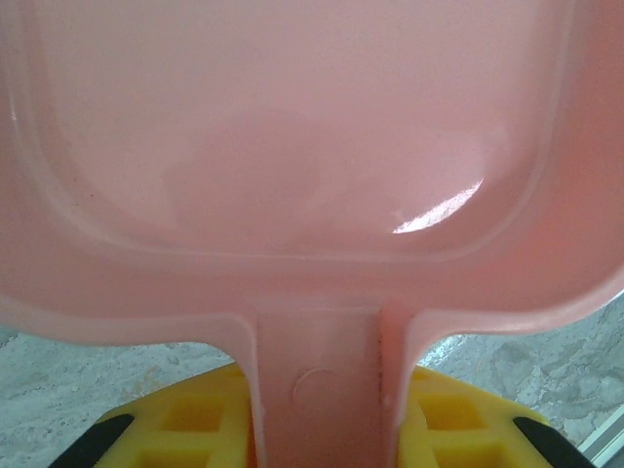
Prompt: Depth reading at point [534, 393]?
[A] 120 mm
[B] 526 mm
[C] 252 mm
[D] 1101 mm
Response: C

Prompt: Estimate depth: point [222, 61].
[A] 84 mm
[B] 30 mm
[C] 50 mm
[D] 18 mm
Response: A

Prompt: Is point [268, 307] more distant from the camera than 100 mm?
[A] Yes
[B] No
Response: B

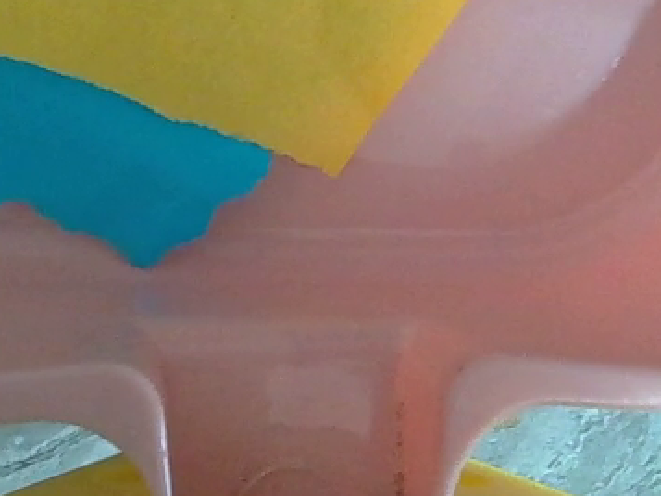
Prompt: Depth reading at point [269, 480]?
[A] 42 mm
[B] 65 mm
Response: B

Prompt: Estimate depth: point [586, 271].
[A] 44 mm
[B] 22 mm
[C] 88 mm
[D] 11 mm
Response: C

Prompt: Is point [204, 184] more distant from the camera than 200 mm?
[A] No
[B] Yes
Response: A

